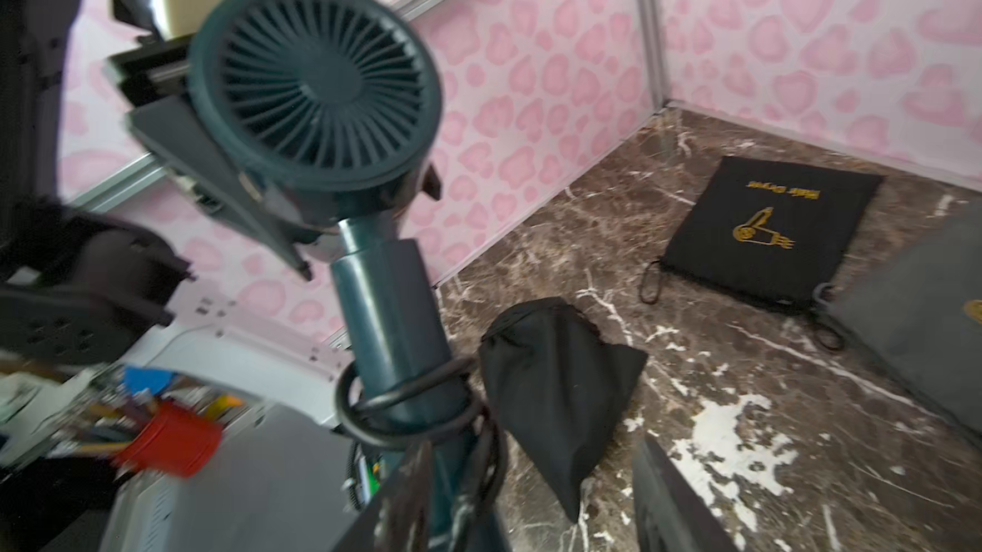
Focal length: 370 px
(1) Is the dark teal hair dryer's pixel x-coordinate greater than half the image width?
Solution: No.
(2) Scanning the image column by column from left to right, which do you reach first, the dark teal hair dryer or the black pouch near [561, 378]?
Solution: The dark teal hair dryer.
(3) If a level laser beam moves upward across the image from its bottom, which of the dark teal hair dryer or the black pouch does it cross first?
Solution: The black pouch.
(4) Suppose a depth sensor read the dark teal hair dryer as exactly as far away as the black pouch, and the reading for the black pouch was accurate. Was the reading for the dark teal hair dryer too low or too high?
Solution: Too high.
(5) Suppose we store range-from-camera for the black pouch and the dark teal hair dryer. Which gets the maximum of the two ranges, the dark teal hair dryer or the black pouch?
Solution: The black pouch.
